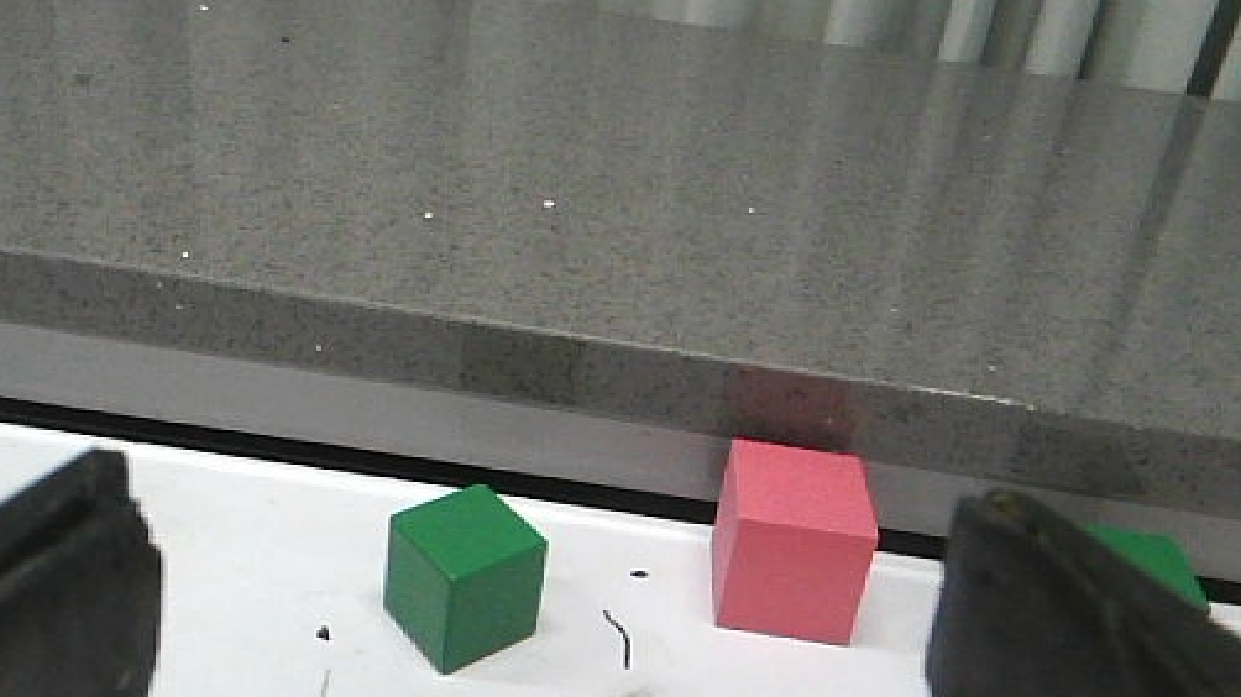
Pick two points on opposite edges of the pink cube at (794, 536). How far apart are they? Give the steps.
True span ≈ 8.2 cm
Opposite edges: (780, 633), (808, 449)
Apparent span = √((808 - 780)² + (633 - 449)²) = 186 px
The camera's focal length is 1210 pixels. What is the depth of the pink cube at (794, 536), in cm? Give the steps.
Depth = focal length × true span / apparent span = 1210 × 8.2 / 186 = 53.3 cm
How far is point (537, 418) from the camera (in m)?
0.585
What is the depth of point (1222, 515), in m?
0.572
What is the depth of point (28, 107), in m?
0.727
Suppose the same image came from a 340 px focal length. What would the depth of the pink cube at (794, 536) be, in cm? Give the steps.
Depth = focal length × true span / apparent span = 340 × 8.2 / 186 = 15.0 cm
